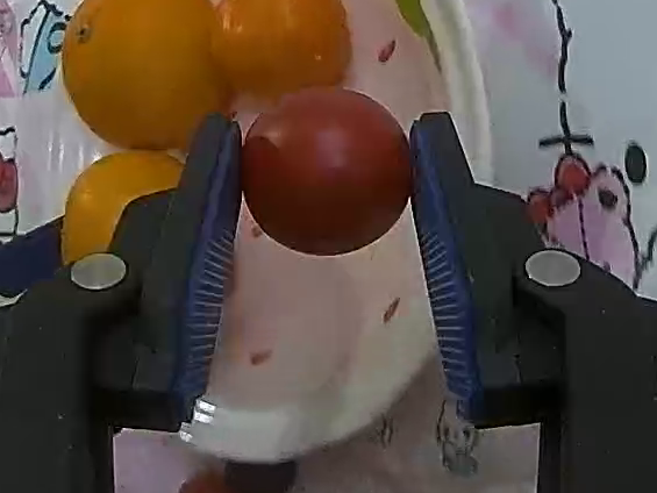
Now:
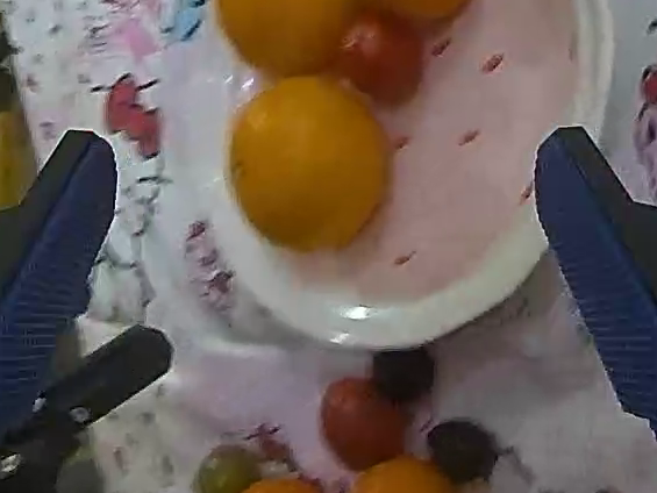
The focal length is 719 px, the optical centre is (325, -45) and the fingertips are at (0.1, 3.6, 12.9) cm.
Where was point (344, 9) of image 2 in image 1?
[199, 81]
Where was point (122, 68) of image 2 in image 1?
out of view
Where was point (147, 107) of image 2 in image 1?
[3, 156]
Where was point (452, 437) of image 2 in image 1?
out of view
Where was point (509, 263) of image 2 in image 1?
[372, 388]
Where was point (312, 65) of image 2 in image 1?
[160, 140]
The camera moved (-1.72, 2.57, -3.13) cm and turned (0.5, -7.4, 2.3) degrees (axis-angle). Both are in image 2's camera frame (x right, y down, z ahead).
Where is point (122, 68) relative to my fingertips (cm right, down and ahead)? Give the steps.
Same point in image 1: out of view, so can't triangulate
Depth by eye ≈ 37.3 cm
Right of the camera ≈ -10.9 cm
Down from the camera ≈ 6.0 cm
Offset = (right, down, depth) - fingertips = (-10.9, 6.0, 37.3) - (0.1, 3.6, 12.9) = (-11.0, 2.4, 24.4) cm
Would closing now pinch that exact spot? no
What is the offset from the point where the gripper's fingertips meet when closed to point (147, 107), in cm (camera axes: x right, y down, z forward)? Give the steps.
Same point in image 1: (3, 156)
Lens distortion: too large to triangulate
Depth by eye ≈ 35.8 cm
Right of the camera ≈ -9.2 cm
Down from the camera ≈ 7.8 cm
Offset = (right, down, depth) - fingertips = (-9.2, 7.8, 35.8) - (0.1, 3.6, 12.9) = (-9.3, 4.2, 22.9) cm
Would closing now pinch that exact spot? no
